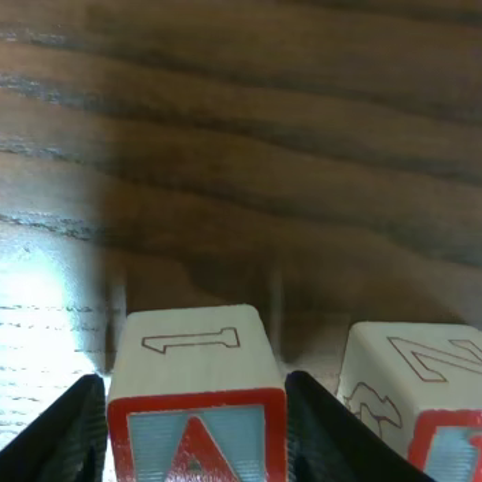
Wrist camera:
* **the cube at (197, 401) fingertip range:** 2.4 centimeters
